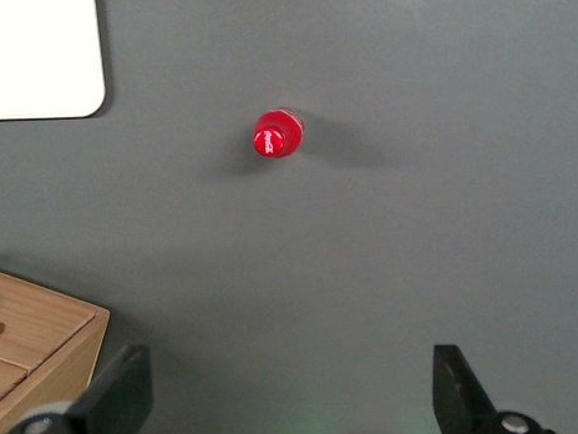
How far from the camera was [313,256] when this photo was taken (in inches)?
26.20

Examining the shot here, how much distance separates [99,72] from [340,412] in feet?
1.912

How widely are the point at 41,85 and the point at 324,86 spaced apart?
365 millimetres

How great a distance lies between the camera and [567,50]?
0.575 metres

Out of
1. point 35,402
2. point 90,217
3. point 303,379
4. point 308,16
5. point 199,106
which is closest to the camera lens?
point 35,402

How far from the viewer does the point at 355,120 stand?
2.016 feet

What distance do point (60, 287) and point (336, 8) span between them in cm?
53.7

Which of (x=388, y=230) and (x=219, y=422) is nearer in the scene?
(x=388, y=230)

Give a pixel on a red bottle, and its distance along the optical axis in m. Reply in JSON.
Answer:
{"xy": [277, 135], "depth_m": 0.439}

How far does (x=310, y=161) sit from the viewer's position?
63.2 cm

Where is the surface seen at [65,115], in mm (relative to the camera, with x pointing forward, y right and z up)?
(634, -291, 133)

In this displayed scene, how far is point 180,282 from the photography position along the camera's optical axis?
0.687 m

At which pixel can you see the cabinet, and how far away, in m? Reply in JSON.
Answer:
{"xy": [26, 346], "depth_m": 0.566}

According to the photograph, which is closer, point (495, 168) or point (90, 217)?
point (495, 168)

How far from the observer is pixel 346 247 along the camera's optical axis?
2.163 ft

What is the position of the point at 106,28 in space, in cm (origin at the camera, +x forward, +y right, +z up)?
(60.4, -23.0, 23.9)

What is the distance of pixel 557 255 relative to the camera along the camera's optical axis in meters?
0.644

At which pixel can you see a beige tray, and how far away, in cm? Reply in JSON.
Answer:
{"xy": [0, 3], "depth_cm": 60.3}

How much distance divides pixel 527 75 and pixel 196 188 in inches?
17.98

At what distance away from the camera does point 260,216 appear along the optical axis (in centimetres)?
65.5
